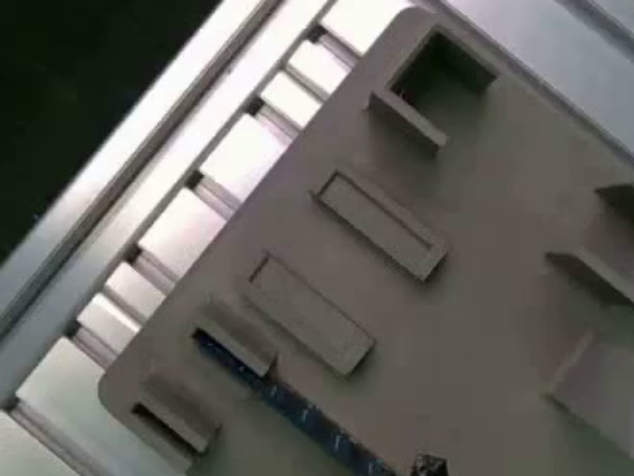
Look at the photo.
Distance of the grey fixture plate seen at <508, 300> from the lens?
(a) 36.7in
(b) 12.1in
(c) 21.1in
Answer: b
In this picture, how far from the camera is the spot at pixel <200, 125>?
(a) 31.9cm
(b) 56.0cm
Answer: a
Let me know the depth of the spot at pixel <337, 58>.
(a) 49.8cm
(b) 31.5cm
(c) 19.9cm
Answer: b
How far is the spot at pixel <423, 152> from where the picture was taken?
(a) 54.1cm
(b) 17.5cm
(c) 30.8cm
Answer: c
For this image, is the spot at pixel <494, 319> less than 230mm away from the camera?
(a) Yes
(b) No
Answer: b
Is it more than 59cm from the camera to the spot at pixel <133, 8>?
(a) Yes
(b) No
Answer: a
